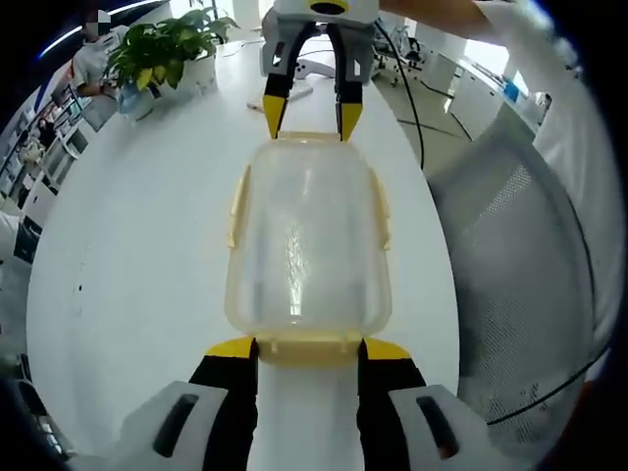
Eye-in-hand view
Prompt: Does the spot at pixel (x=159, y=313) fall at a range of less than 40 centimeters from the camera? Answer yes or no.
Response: Yes

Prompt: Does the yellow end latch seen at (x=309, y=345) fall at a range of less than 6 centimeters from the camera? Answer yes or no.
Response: No

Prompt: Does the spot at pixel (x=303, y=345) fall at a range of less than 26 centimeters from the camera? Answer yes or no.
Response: Yes

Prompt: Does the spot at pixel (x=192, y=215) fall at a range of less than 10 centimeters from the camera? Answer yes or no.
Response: No

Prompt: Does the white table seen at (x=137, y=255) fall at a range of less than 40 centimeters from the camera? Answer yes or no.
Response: Yes

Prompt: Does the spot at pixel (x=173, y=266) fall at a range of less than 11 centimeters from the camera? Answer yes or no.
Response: No

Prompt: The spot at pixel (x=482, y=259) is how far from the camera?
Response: 21.3 centimeters

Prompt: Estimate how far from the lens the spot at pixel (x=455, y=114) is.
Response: 178.5 centimeters

